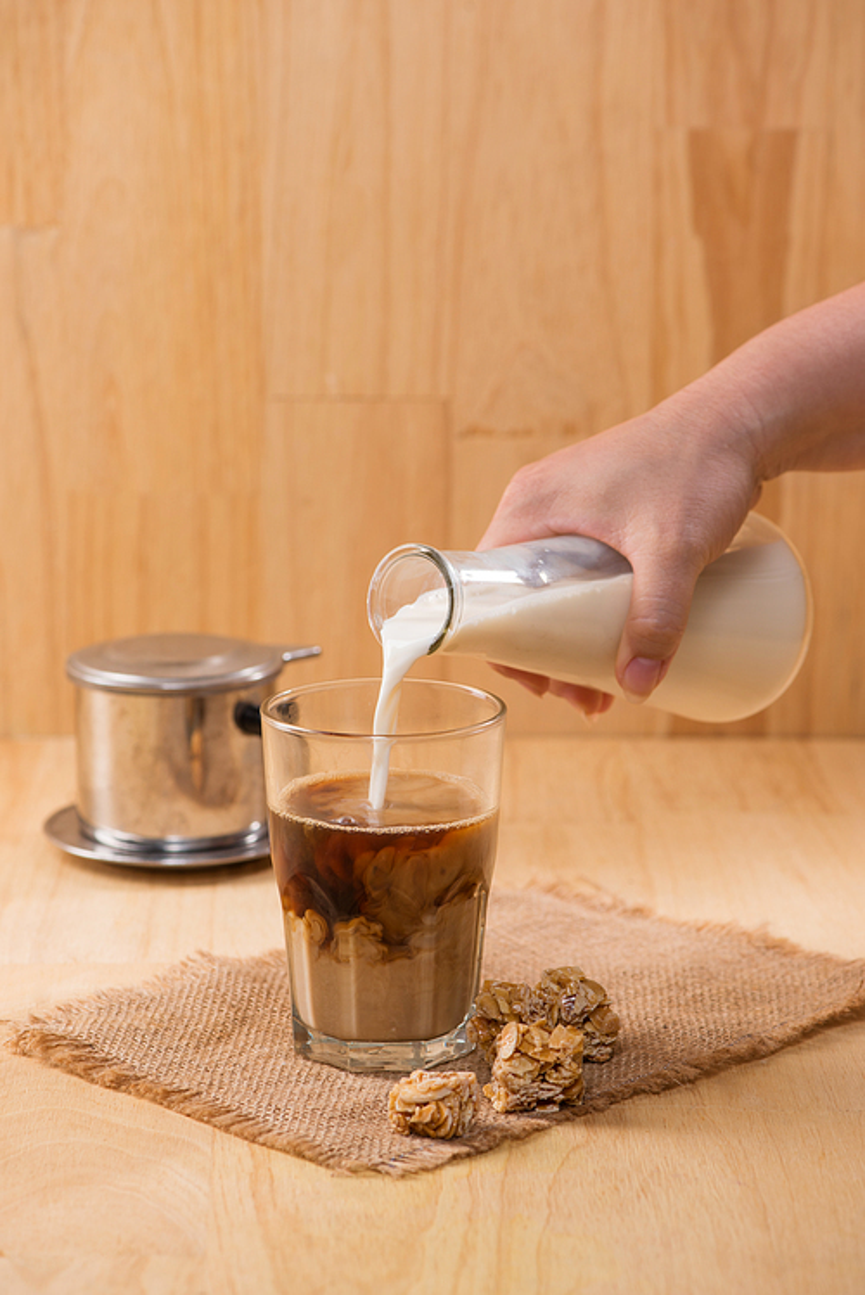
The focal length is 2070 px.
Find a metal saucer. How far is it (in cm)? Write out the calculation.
Location: (149, 858)
Edges: (45, 834), (265, 858)
Span in pixels = √((265 − 45)² + (858 − 834)²) = 221 px
Physical span ≈ 8.9 cm
Depth = focal length × physical span / span in pixels = 2070 × 8.9 / 221 = 83.4 cm
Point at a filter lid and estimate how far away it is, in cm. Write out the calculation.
Location: (179, 663)
Edges: (66, 668), (317, 654)
Span in pixels = √((317 − 66)² + (668 − 654)²) = 251 px
Physical span ≈ 10.2 cm
Depth = focal length × physical span / span in pixels = 2070 × 10.2 / 251 = 84.1 cm
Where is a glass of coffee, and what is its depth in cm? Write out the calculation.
Location: (383, 867)
Edges: (376, 680), (383, 1067)
Span in pixels = √((383 − 376)² + (1067 − 680)²) = 387 px
Physical span ≈ 12.1 cm
Depth = focal length × physical span / span in pixels = 2070 × 12.1 / 387 = 64.7 cm
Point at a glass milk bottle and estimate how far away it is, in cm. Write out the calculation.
Location: (592, 607)
Edges: (371, 597), (810, 631)
Span in pixels = √((810 − 371)² + (631 − 597)²) = 440 px
Physical span ≈ 14.2 cm
Depth = focal length × physical span / span in pixels = 2070 × 14.2 / 440 = 66.8 cm
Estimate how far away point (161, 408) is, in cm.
100.1
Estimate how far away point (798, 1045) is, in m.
0.67
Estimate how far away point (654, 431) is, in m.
0.69
